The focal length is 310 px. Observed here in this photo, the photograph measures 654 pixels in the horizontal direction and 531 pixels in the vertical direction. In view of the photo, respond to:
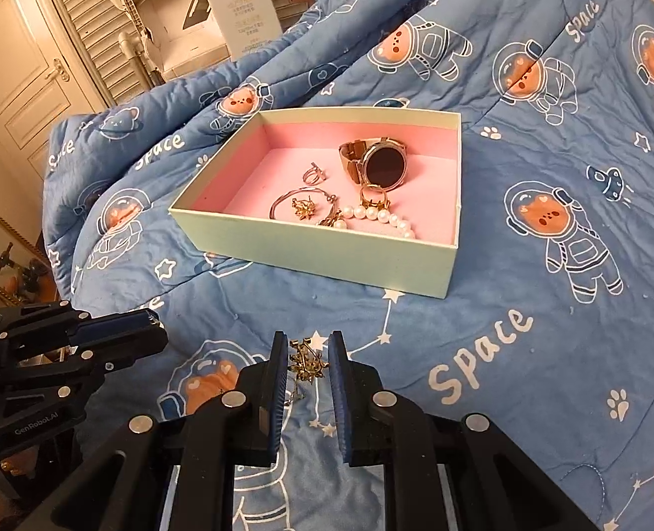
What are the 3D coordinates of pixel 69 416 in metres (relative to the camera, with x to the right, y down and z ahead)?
(-0.115, 0.071, 0.089)

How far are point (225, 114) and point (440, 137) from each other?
24.4 centimetres

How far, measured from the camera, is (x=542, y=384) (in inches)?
5.06

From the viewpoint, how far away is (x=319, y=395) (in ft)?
0.512

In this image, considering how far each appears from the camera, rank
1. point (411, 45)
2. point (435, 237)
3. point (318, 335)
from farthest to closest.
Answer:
1. point (411, 45)
2. point (435, 237)
3. point (318, 335)

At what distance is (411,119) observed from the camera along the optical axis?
0.769 ft

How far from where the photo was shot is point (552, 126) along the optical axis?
0.754 ft

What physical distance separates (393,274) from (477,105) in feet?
0.774

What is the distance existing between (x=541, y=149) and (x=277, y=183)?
0.267 metres

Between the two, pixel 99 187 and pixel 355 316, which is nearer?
pixel 355 316

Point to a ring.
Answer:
(315, 173)

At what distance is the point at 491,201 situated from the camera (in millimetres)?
212

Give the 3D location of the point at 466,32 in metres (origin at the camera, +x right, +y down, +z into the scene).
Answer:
(0.147, -0.233, 0.218)

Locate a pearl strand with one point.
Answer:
[382,220]

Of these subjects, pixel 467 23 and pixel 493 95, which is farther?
pixel 493 95

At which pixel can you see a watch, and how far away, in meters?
(379, 166), 0.226 meters

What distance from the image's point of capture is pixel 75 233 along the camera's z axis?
322 millimetres

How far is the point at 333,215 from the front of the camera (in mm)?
231

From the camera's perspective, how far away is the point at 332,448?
13.6cm

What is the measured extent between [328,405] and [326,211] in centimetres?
14.8

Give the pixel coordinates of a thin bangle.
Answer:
(276,203)
